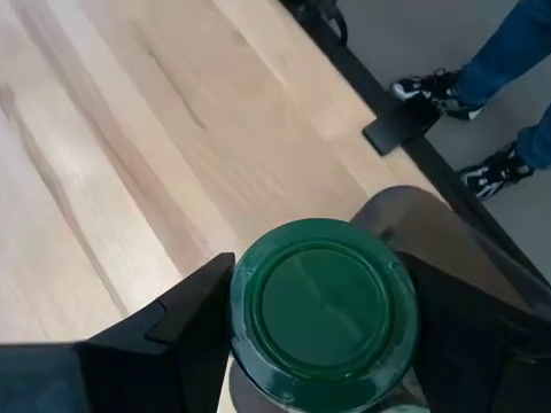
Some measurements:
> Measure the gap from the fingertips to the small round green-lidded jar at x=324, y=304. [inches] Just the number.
1.1
